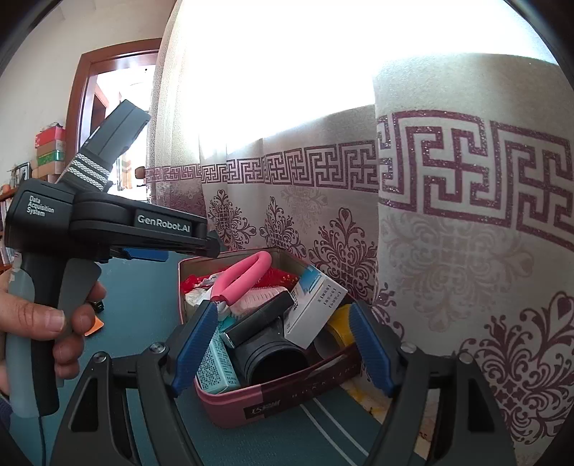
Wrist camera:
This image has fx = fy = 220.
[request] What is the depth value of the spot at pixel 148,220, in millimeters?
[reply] approximately 105 millimetres
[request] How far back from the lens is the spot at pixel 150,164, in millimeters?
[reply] approximately 592 millimetres
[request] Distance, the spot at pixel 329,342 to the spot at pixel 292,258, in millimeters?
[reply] approximately 176 millimetres
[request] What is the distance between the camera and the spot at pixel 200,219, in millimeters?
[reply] approximately 134 millimetres
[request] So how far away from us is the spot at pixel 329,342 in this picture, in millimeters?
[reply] approximately 195 millimetres
